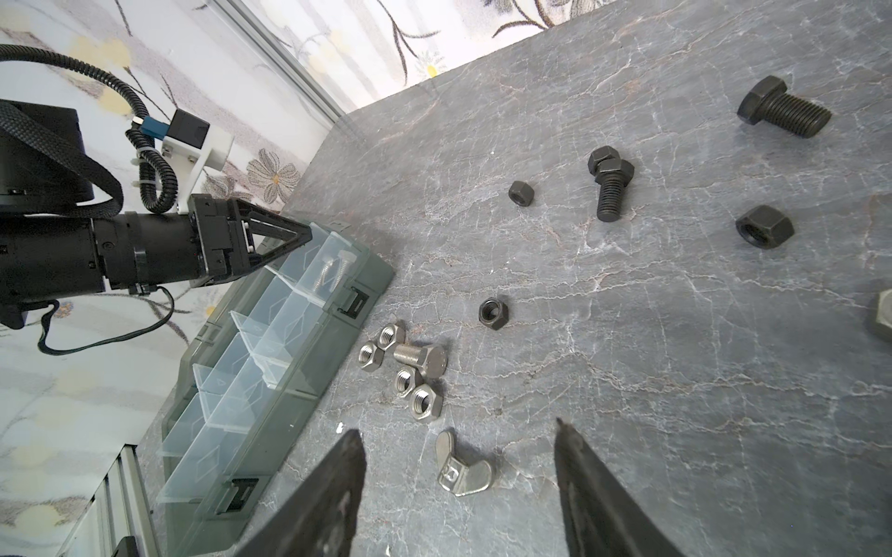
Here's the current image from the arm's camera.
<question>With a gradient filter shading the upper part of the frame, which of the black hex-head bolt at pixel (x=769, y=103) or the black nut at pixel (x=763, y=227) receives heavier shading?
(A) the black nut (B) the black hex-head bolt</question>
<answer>(B) the black hex-head bolt</answer>
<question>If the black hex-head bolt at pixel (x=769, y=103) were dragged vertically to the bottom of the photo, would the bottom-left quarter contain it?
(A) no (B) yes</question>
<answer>(A) no</answer>
